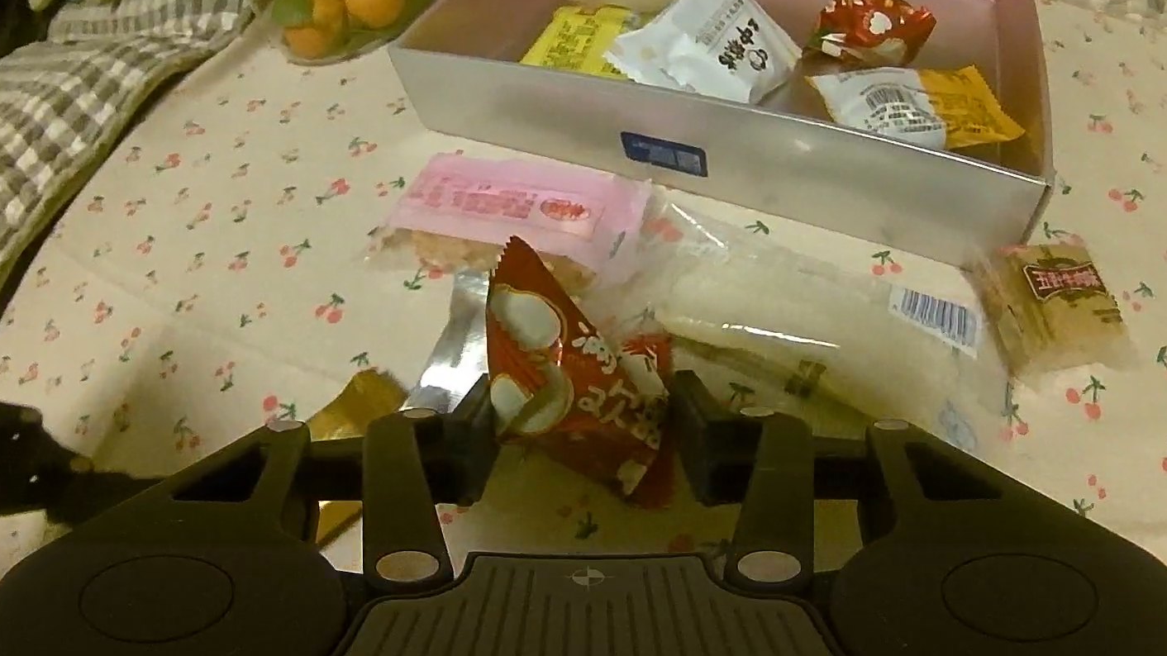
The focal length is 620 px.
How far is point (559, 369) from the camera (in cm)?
11.7
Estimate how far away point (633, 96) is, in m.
0.20
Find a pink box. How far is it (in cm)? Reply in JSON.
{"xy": [779, 156], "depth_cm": 18.6}
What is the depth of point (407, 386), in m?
0.19
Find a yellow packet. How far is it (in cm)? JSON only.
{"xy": [931, 107], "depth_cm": 18.8}
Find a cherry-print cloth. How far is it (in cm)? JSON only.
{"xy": [206, 294], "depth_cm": 23.8}
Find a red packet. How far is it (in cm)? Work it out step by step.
Position in the image: (559, 387)
Edges: (504, 437), (599, 336)
Apparent size = sqrt((599 - 504)**2 + (437 - 336)**2) = 139 px
True size ~ 2.8 cm
Depth = focal length * true size / apparent size = 620 * 2.8 / 139 = 12.5 cm
